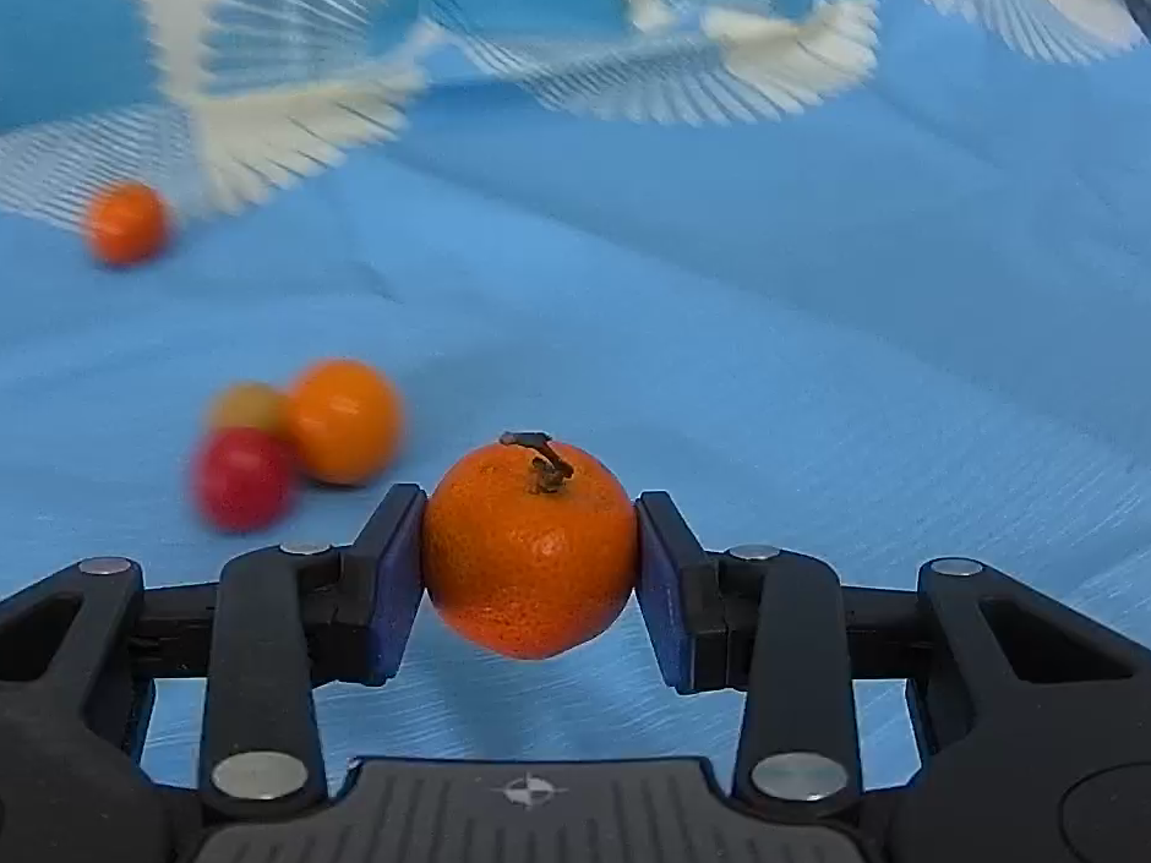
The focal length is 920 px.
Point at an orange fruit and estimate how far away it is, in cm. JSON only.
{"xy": [525, 533], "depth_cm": 12.0}
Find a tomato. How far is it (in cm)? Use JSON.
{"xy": [246, 478], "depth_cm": 25.0}
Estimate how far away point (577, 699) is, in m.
0.198
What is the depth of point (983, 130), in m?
0.441
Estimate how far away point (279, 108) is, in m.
0.469
